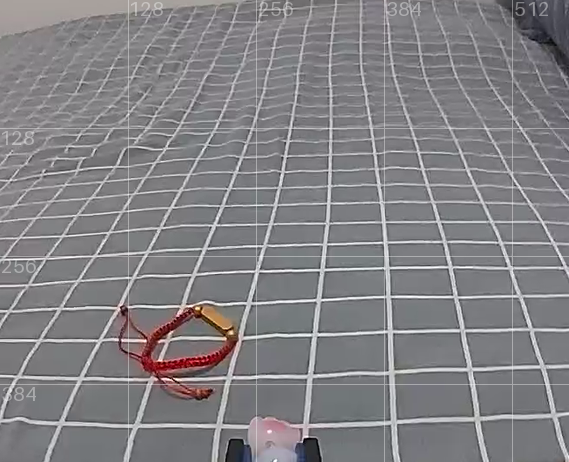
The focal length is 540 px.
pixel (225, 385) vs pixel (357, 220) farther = Pixel (357, 220)
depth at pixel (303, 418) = 11.4 inches
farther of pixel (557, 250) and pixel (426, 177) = Pixel (426, 177)
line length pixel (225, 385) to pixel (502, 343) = 7.2 inches
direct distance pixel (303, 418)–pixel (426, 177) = 13.0 inches
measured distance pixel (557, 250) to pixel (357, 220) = 7.1 inches
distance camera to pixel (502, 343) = 13.0 inches
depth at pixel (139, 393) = 12.3 inches
